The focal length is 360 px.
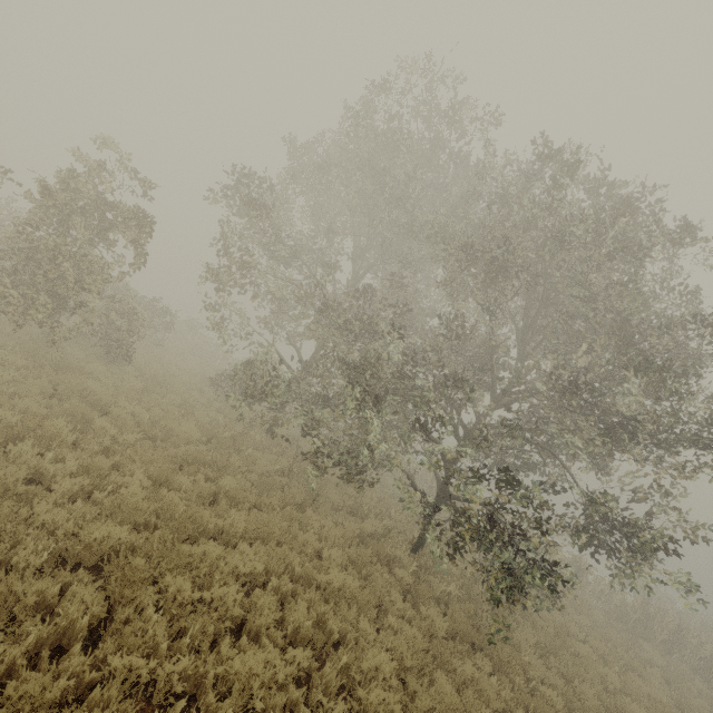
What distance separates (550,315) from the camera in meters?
10.6

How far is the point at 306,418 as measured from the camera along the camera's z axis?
11.3 m

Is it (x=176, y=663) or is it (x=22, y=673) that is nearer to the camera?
(x=22, y=673)

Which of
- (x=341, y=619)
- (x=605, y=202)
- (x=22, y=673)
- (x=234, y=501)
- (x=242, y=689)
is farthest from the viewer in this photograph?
(x=605, y=202)

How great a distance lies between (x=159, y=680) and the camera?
3877 mm

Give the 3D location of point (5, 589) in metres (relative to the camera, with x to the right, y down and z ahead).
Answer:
(-3.70, 2.46, 3.75)

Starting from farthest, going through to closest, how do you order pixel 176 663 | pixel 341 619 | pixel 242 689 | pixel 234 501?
pixel 234 501, pixel 341 619, pixel 242 689, pixel 176 663

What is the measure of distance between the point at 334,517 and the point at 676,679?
13.6 metres

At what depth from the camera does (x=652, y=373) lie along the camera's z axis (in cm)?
737

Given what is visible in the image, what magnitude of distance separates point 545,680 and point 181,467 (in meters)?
9.93

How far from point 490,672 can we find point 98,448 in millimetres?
9828

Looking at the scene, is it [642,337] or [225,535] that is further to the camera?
[642,337]

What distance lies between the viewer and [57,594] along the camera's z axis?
4.18m

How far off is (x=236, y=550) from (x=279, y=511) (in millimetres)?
2640

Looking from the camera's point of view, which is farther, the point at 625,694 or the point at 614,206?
the point at 625,694

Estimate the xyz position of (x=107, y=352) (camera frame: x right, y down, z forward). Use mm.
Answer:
(-9423, -148, 13492)

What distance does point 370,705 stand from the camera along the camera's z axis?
4.81 m

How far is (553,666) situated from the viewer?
891cm

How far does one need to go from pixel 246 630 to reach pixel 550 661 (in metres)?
8.67

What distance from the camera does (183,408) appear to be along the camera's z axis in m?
12.6

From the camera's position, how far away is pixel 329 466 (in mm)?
10008

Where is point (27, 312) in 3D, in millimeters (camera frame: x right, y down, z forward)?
(-9220, -1232, 9984)

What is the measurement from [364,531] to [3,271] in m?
12.6
